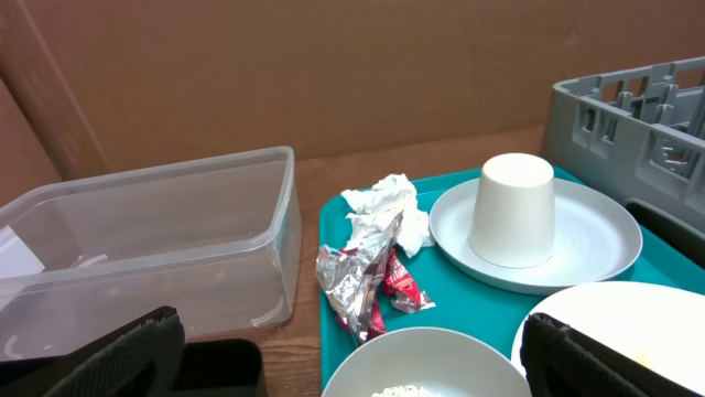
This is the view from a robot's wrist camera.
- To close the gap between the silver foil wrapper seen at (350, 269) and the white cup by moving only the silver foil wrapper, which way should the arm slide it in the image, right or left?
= right
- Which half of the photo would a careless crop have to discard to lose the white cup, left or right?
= right
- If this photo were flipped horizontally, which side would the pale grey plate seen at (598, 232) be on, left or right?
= left
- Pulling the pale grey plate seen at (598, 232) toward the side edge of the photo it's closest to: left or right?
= right
